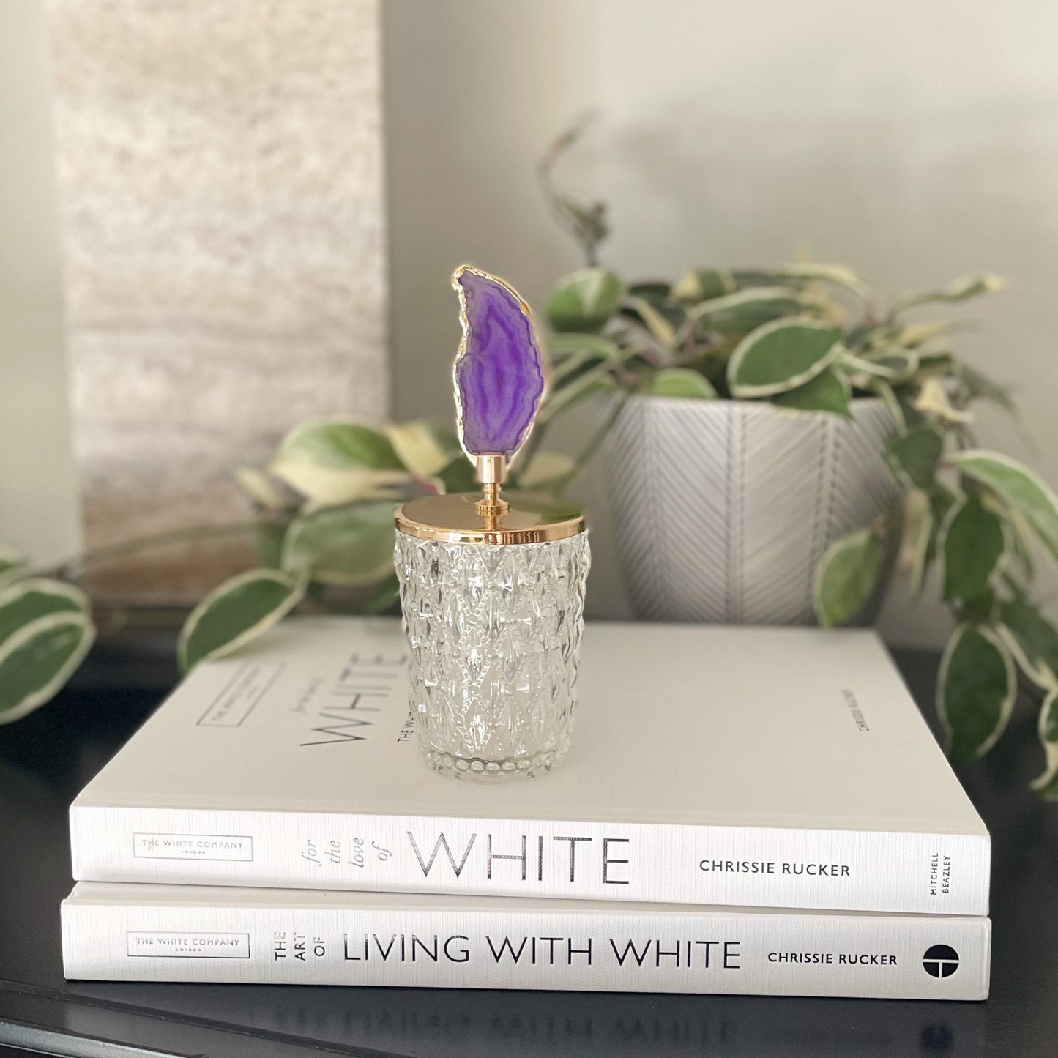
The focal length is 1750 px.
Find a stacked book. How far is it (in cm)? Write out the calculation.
Pixel: (551, 865)
Edge pixels: (75, 834), (983, 827)
Apparent size = sqrt((983 - 75)**2 + (834 - 827)**2) = 908 px
Actual size ~ 31.0 cm
Depth = focal length * actual size / apparent size = 1750 * 31.0 / 908 = 59.7 cm
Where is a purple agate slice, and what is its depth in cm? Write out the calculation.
Pixel: (496, 365)
Edge pixels: (485, 272), (503, 454)
Apparent size = sqrt((503 - 485)**2 + (454 - 272)**2) = 183 px
Actual size ~ 6.3 cm
Depth = focal length * actual size / apparent size = 1750 * 6.3 / 183 = 60.2 cm
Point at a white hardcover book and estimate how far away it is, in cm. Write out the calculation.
Pixel: (513, 946)
Edge pixels: (62, 927), (983, 958)
Apparent size = sqrt((983 - 62)**2 + (958 - 927)**2) = 922 px
Actual size ~ 31.2 cm
Depth = focal length * actual size / apparent size = 1750 * 31.2 / 922 = 59.2 cm
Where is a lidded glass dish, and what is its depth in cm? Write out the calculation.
Pixel: (492, 572)
Edge pixels: (492, 779), (496, 280)
Apparent size = sqrt((496 - 492)**2 + (779 - 280)**2) = 499 px
Actual size ~ 17.8 cm
Depth = focal length * actual size / apparent size = 1750 * 17.8 / 499 = 62.4 cm
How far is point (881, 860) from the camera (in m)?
0.587
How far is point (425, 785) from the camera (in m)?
0.622
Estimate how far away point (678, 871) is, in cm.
59.2
